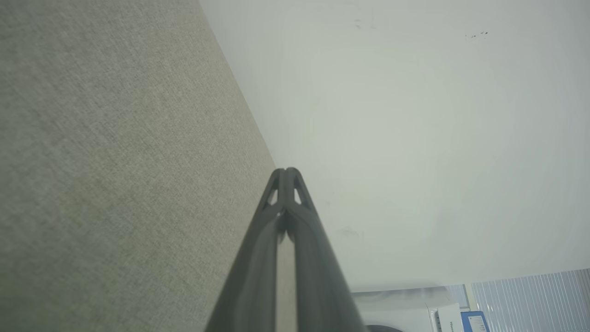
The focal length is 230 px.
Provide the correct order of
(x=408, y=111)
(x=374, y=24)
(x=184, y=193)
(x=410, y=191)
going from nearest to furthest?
(x=184, y=193), (x=374, y=24), (x=408, y=111), (x=410, y=191)

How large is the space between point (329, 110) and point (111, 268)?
0.562 m

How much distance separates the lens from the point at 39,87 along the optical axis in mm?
118

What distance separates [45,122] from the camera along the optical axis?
0.388ft

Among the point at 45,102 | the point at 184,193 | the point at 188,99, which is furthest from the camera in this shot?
the point at 188,99

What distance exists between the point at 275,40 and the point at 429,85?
0.396m

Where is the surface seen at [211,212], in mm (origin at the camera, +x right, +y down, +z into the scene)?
(-84, 56, 235)

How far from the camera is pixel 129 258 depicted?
147mm

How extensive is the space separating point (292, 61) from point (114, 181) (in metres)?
0.488

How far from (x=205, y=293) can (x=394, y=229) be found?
854 mm

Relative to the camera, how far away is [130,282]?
0.473 ft

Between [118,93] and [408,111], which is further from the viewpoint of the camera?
[408,111]

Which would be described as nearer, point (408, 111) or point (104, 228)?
point (104, 228)

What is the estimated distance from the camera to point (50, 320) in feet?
0.341

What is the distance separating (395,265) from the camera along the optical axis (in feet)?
3.400

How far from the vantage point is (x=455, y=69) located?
1.770ft

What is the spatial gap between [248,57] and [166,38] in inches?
13.38

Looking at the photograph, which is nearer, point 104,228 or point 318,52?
point 104,228

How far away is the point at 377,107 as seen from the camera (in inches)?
23.81

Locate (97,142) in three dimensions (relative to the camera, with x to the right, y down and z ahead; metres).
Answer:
(-0.125, -0.010, 0.142)

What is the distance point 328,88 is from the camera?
583 mm

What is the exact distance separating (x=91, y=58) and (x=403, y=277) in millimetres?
1334

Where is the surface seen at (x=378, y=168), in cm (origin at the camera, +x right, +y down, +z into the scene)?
(27.1, 3.3, 72.2)
